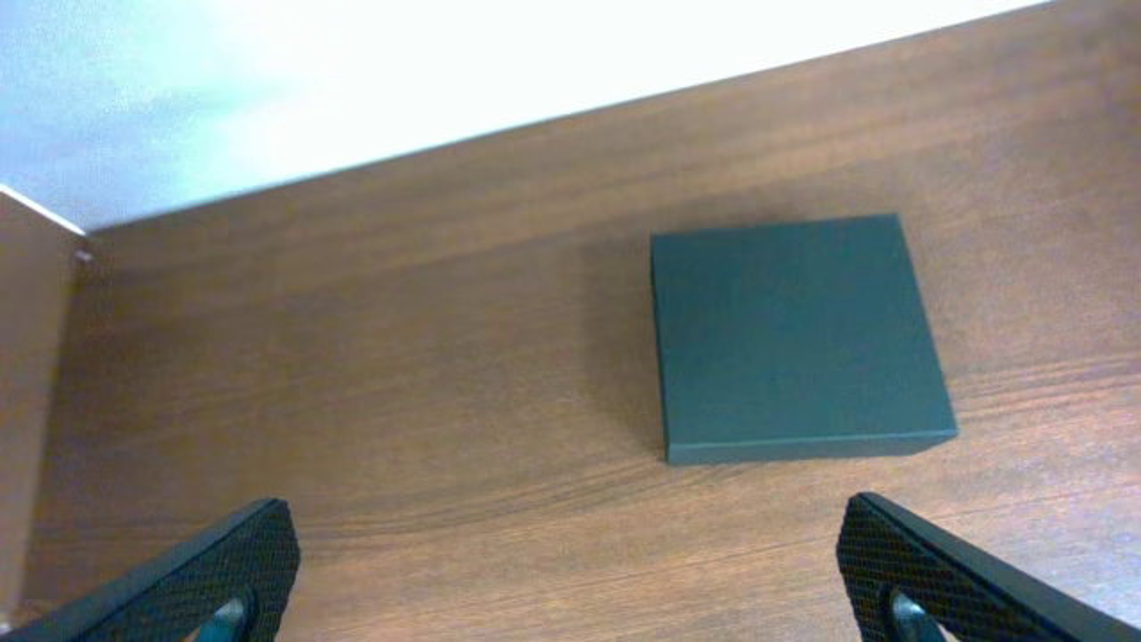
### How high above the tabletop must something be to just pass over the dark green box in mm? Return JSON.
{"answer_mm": 86}

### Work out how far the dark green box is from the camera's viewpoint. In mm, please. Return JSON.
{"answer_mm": 441}

